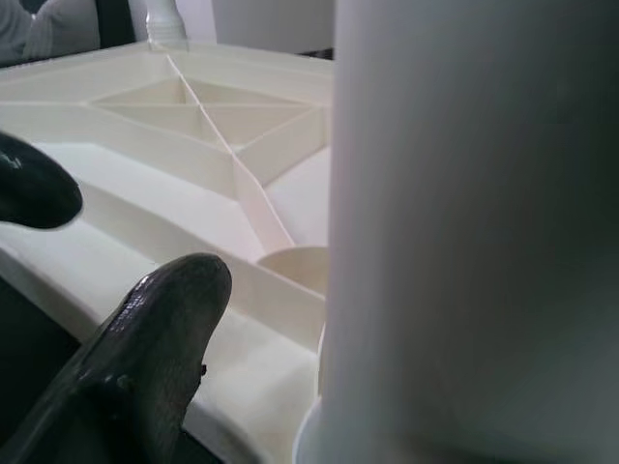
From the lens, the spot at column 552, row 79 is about 6 cm away.
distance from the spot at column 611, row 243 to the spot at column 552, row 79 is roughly 3 cm
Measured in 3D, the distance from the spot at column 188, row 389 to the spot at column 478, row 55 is 8 cm.
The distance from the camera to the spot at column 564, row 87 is 6 cm.
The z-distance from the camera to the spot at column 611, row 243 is 5 cm.
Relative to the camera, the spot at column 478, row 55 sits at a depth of 7 cm.
